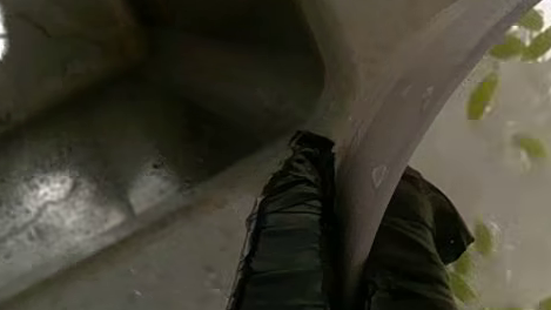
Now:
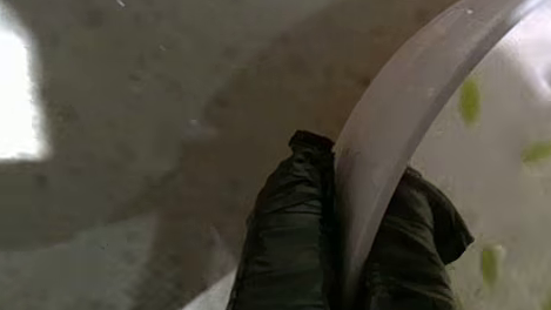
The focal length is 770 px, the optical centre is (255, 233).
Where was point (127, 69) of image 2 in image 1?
hidden
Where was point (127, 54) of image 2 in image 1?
hidden
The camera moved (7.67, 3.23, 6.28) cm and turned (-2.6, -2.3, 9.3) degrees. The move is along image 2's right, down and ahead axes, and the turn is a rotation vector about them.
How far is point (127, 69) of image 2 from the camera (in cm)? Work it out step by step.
Same point in image 1: hidden, so can't triangulate
Estimated depth ≈ 15.3 cm
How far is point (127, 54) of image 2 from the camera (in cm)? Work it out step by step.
Same point in image 1: hidden, so can't triangulate
Estimated depth ≈ 15.2 cm
